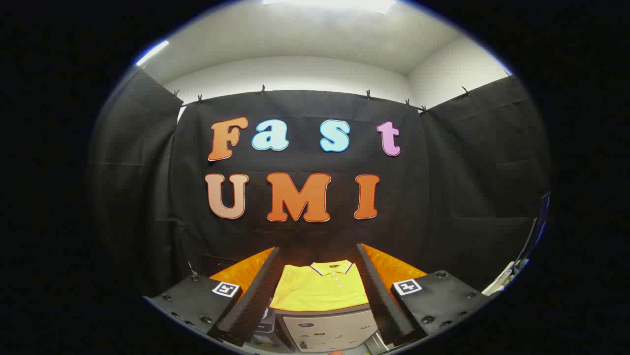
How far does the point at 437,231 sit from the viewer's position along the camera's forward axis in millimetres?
960

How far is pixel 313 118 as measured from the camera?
3.421ft

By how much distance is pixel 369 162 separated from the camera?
1042 millimetres

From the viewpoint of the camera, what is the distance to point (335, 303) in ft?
1.092

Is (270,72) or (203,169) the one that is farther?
(270,72)

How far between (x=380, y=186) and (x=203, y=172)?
1.219 meters

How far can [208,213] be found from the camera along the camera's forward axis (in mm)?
891

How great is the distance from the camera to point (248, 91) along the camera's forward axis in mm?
1053

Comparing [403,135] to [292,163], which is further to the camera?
[403,135]

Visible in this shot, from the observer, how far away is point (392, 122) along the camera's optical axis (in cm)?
113.4

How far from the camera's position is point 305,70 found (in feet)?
4.003

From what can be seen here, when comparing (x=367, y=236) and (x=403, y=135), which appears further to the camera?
(x=403, y=135)

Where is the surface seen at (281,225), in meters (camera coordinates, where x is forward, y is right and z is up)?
(0.943, -0.234, -0.289)

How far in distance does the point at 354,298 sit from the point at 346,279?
12.2 cm

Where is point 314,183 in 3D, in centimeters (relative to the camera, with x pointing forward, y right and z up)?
(96.9, -3.4, 0.2)

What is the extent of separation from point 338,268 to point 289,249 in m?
0.487

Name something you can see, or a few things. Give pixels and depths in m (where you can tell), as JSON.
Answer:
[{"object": "folded yellow polo shirt", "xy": [320, 291], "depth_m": 0.405}, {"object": "washing machine", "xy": [327, 328]}]

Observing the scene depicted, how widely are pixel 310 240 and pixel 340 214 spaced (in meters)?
0.268
